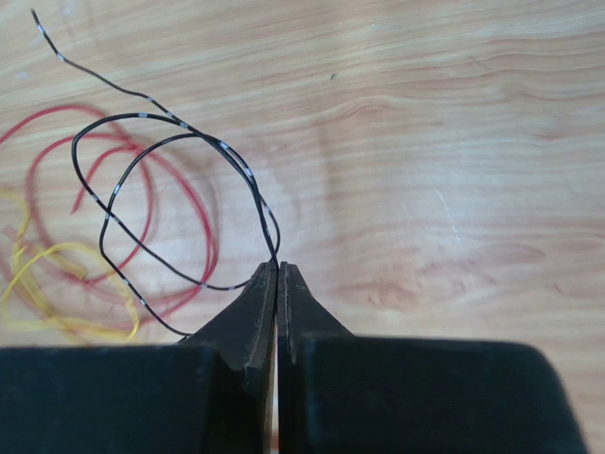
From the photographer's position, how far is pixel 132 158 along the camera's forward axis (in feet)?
0.70

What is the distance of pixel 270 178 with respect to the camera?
20.5 cm

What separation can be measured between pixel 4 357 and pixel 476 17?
0.20 m

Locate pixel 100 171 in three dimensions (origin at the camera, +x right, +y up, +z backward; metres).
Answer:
(-0.112, 0.031, -0.217)

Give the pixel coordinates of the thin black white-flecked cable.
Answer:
[253,181]

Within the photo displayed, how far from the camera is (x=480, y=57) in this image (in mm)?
178

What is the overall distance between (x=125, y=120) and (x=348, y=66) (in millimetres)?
117

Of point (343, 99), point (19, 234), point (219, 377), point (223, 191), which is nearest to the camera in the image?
point (219, 377)

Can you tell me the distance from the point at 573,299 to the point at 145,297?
226 mm

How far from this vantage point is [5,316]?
25.7 centimetres

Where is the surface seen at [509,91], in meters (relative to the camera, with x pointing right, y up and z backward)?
(0.089, 0.059, -0.180)

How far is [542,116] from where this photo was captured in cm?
18.1

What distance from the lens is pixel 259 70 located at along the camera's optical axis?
191 mm

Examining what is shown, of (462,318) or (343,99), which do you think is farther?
(462,318)

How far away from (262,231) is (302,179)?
0.112 ft

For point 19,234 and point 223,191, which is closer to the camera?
point 223,191

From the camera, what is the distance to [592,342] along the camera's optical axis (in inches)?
8.11

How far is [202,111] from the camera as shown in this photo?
20.1 centimetres
